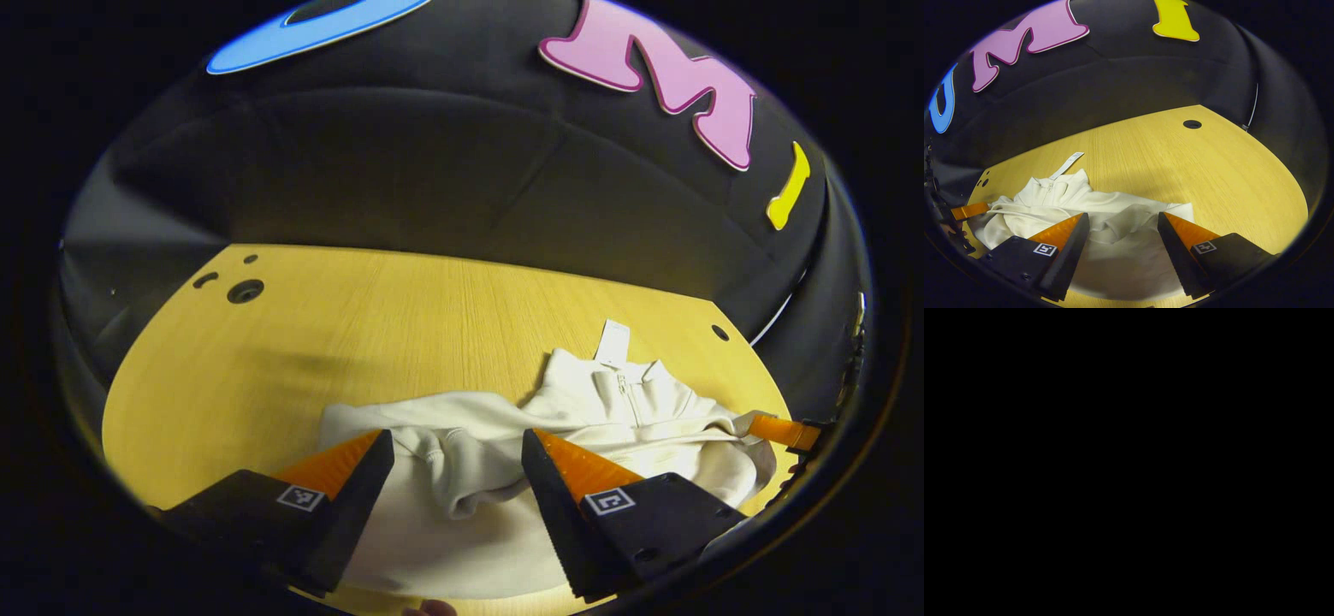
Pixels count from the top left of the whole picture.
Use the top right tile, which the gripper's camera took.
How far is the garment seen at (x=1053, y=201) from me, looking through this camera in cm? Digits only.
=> 22.7
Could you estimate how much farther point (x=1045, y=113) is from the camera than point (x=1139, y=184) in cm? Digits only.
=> 9.7
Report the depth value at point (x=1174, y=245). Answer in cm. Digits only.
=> 8.2
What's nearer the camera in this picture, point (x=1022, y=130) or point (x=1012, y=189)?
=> point (x=1012, y=189)
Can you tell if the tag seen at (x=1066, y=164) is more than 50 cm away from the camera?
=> Nope
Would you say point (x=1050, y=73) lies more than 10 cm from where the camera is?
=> Yep
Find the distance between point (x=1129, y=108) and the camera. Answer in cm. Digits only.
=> 43.7
